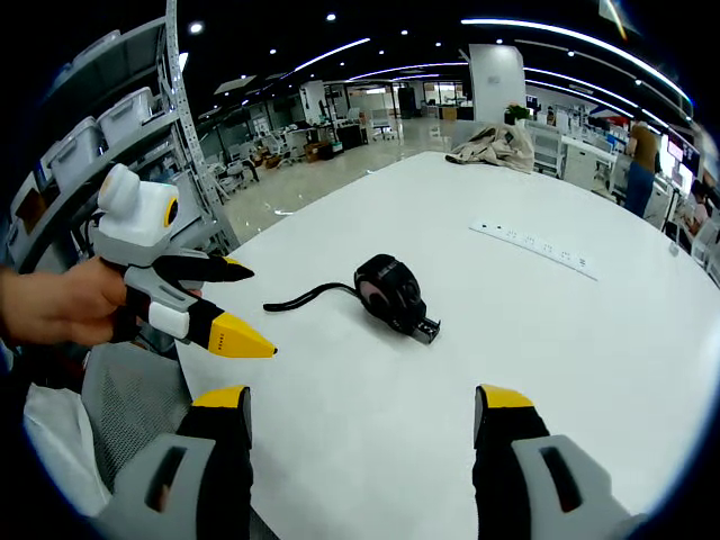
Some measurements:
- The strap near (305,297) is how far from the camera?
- 14.7 in
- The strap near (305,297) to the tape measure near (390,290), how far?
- 6.6 in
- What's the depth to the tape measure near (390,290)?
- 10.3 in
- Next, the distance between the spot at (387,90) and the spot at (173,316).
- 281.0 in
